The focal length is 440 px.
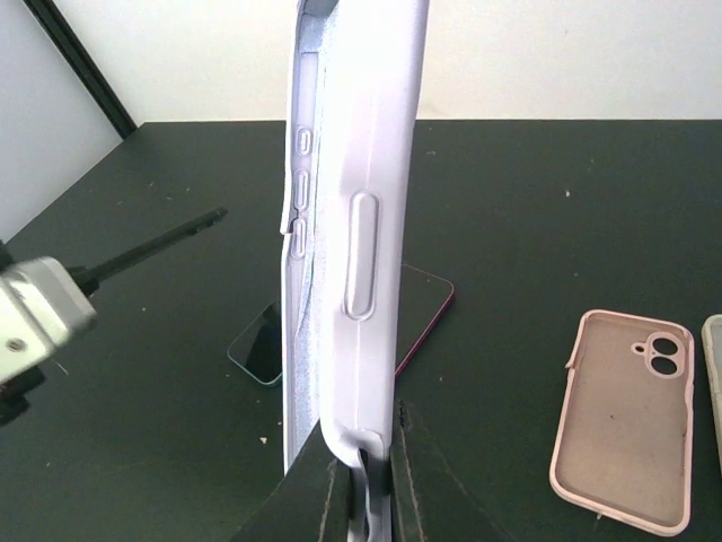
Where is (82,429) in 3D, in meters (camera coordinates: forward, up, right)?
(0.413, -0.148, -0.259)

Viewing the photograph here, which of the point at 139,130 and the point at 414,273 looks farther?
the point at 139,130

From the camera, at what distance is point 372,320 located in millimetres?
64

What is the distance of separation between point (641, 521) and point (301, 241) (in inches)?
10.79

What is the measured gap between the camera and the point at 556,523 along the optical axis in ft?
0.901

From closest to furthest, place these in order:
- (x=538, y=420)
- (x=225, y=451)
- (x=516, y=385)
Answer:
1. (x=538, y=420)
2. (x=516, y=385)
3. (x=225, y=451)

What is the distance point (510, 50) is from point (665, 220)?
0.846 feet

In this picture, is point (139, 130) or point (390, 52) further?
point (139, 130)

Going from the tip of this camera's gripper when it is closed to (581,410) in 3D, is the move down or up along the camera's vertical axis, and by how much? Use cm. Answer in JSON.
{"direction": "down", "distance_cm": 6.5}

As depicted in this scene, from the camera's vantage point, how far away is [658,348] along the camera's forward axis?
12.92 inches

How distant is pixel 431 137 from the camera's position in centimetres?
58.7

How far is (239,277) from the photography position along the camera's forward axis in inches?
19.64

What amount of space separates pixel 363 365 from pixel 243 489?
326 millimetres

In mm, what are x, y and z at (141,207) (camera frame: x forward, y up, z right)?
(655, 97, -321)

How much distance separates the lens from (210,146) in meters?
0.729

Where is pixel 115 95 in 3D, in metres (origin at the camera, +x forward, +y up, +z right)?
(0.845, 0.342, -0.466)

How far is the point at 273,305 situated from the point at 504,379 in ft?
0.759

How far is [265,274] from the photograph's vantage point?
491 mm

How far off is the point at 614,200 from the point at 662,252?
77 millimetres

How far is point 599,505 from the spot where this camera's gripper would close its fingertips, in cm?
25.3

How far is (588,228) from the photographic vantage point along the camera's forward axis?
422 mm

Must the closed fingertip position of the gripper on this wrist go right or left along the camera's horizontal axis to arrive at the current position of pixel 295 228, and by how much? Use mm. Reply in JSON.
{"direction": "left", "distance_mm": 20}

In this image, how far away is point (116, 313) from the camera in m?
0.511

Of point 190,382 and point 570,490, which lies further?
point 190,382

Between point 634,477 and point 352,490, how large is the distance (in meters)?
0.291

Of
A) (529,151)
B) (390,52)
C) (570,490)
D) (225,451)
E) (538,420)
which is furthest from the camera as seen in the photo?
(529,151)

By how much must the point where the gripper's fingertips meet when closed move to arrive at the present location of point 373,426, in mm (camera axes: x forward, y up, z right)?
(-28, 10, 0)
